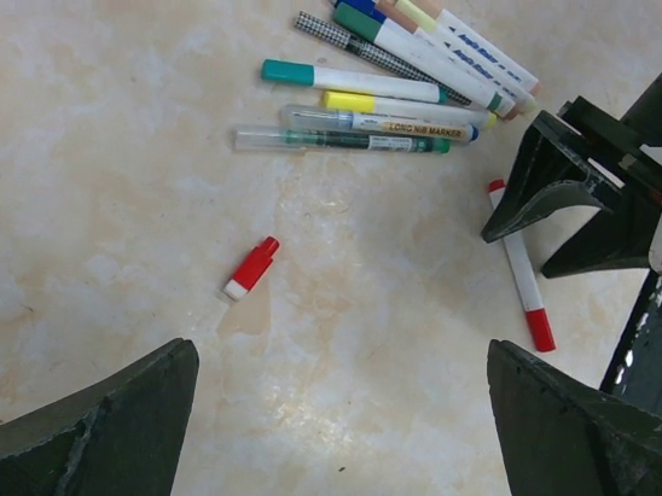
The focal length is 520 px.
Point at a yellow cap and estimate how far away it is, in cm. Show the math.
Location: (348, 101)
Opposite edges: (322, 98), (375, 105)
Span in pixels = sqrt((375 - 322)^2 + (105 - 98)^2) = 53 px
Physical span: about 3.4 cm
Depth = focal length * physical span / span in pixels = 520 * 3.4 / 53 = 33.4 cm
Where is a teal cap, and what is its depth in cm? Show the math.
Location: (280, 71)
Opposite edges: (261, 69), (312, 76)
Span in pixels = sqrt((312 - 261)^2 + (76 - 69)^2) = 51 px
Physical span: about 3.1 cm
Depth = focal length * physical span / span in pixels = 520 * 3.1 / 51 = 31.6 cm
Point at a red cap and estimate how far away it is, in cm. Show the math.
Location: (255, 264)
Opposite edges: (240, 284), (275, 239)
Span in pixels = sqrt((275 - 240)^2 + (284 - 239)^2) = 57 px
Physical span: about 3.3 cm
Depth = focal length * physical span / span in pixels = 520 * 3.3 / 57 = 30.1 cm
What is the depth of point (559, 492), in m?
0.100
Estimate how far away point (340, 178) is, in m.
0.327
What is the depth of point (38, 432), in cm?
8.3
